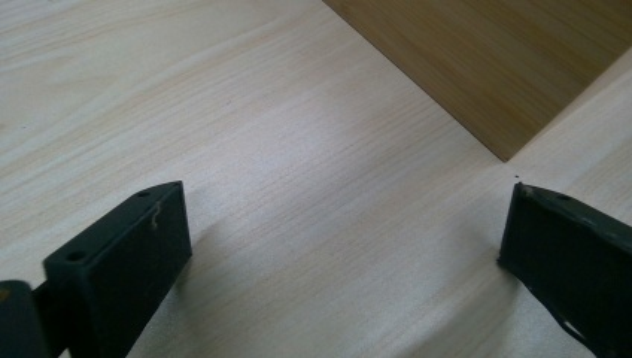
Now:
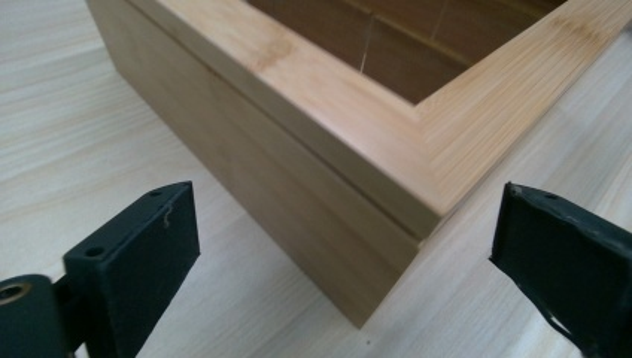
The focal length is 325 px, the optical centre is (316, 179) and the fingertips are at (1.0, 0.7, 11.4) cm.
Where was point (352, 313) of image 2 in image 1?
[498, 143]
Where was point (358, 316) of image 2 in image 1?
[505, 146]
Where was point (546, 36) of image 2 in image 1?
out of view
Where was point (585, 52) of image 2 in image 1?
out of view
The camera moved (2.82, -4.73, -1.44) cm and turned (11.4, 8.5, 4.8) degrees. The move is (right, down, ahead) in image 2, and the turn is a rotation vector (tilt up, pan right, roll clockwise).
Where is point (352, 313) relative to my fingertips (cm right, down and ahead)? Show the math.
Same point in image 1: (498, 143)
Lens distortion: small
Without the rotation = (498, 143) rotated by (-11.4, -8.5, -4.8) degrees = (438, 196)
Disparity in y = 196 - 313 = -117 px
Pixels from centre = 196 - 179 = 17 px
Depth = (focal length × move down - pixels from centre × move ahead) / disparity = (325 × (-4.73) - 17 × (-1.44)) / (-117) = (-1537.25 - (-24.48)) / (-117) = -1512.77 / (-117) = 12.9 cm
Right of the camera = (x - centre x) × depth / focal length = (352 - 316) × 12.9 / 325 = 1.4 cm
Down from the camera = (y - centre y) × depth / focal length = (313 - 179) × 12.9 / 325 = 5.3 cm
Offset = (right, down, depth) - fingertips = (1.4, 5.3, 12.9) - (1.0, 0.7, 11.4) = (0.4, 4.6, 1.5) cm
Would the fingertips close on that exact spot? no
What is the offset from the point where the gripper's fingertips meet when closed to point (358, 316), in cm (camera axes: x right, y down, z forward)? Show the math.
Same point in image 1: (505, 146)
Lens distortion: small
Without the rotation = (505, 146) rotated by (-11.4, -8.5, -4.8) degrees = (444, 198)
Disparity in y = 198 - 316 = -118 px
Pixels from centre = 198 - 179 = 19 px
Depth = (focal length × move down - pixels from centre × move ahead) / disparity = (325 × (-4.73) - 19 × (-1.44)) / (-118) = (-1537.25 - (-27.36)) / (-118) = -1509.89 / (-118) = 12.8 cm
Right of the camera = (x - centre x) × depth / focal length = (358 - 316) × 12.8 / 325 = 1.7 cm
Down from the camera = (y - centre y) × depth / focal length = (316 - 179) × 12.8 / 325 = 5.4 cm
Offset = (right, down, depth) - fingertips = (1.7, 5.4, 12.8) - (1.0, 0.7, 11.4) = (0.7, 4.7, 1.4) cm
Would the fingertips close on that exact spot? no
